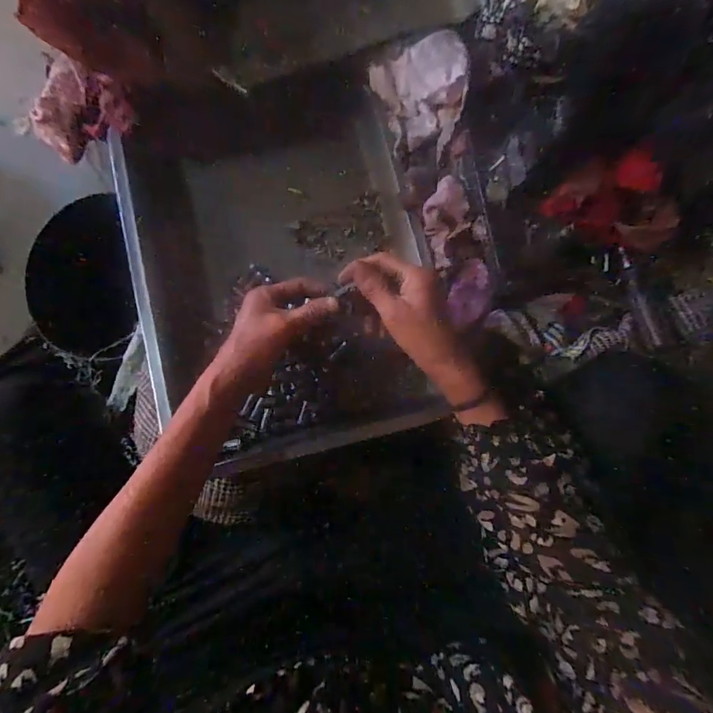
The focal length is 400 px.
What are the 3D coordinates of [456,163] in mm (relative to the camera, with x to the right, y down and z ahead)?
(99, -190, 395)

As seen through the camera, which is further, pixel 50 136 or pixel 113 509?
pixel 50 136

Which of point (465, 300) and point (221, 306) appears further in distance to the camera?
point (221, 306)

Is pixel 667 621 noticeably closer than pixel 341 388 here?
Yes

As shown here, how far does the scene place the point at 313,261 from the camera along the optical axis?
445mm

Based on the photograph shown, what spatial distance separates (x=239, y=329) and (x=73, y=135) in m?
0.299

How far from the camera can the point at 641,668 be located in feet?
0.842

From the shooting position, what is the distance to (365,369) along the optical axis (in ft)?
1.346

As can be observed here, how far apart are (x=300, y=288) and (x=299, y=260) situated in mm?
106

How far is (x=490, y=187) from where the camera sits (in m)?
0.378

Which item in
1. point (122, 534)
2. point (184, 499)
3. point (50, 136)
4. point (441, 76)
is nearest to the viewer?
point (122, 534)

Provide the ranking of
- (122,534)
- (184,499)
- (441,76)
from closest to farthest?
(122,534)
(184,499)
(441,76)

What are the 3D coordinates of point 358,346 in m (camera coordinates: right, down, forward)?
(0.002, -0.010, 0.416)

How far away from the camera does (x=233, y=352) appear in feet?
1.031

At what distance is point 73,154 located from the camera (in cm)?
42.5

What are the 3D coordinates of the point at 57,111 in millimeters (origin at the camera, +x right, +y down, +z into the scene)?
(-297, -244, 399)

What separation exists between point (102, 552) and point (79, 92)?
0.425m

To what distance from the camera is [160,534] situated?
0.292 meters

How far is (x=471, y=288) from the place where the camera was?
0.395 m

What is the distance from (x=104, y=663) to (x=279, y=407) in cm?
22.2

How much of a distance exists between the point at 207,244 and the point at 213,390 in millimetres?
205

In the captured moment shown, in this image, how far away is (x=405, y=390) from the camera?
15.60 inches

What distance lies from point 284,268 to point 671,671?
44.7cm
